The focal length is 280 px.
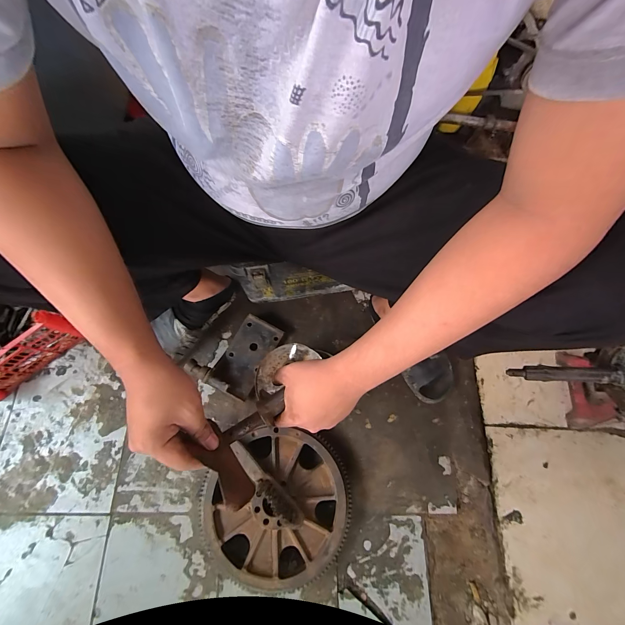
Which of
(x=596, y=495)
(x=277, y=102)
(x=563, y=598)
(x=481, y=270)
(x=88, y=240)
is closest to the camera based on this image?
(x=277, y=102)

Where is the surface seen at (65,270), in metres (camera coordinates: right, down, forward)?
(-0.234, -0.040, 0.265)

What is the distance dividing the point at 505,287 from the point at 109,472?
83.0cm

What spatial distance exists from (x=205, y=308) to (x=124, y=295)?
0.397 m

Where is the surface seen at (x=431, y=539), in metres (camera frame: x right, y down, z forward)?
(0.252, 0.482, 0.593)

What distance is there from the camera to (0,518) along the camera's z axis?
1.931 ft

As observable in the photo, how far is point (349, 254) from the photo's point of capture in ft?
1.359

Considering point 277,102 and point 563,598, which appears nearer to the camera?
point 277,102

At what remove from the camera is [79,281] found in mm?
272

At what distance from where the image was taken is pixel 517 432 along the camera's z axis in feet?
2.186

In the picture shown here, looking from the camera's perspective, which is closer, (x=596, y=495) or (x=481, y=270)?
(x=481, y=270)

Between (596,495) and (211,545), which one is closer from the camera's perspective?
(211,545)

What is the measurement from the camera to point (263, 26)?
16.3 cm

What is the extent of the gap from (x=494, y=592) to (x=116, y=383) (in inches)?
37.22

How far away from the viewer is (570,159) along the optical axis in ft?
0.584

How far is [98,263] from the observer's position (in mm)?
288

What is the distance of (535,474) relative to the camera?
629 millimetres

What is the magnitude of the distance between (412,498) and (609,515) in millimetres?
414

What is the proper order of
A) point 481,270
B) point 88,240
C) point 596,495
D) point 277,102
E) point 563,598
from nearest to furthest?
1. point 277,102
2. point 481,270
3. point 88,240
4. point 563,598
5. point 596,495

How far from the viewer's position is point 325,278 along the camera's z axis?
68.5 centimetres

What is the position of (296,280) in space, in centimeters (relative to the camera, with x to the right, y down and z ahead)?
(-3.8, -7.6, 67.2)

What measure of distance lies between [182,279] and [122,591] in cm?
63.3

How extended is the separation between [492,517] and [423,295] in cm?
63.0
